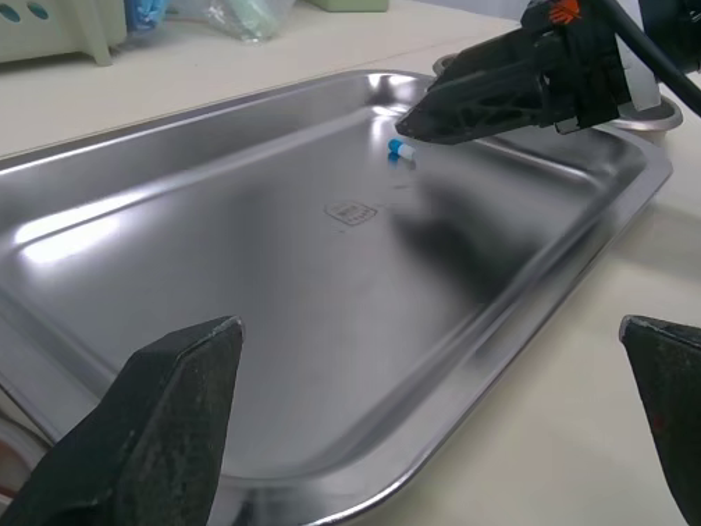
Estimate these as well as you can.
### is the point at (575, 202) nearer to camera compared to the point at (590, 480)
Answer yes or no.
No

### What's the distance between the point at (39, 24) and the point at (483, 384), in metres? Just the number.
0.424

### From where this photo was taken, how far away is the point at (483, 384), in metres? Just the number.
0.138

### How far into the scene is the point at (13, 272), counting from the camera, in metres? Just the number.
0.214

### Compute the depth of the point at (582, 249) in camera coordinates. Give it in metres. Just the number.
0.199

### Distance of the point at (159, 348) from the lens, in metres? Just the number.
0.080

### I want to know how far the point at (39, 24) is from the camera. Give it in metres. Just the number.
0.410

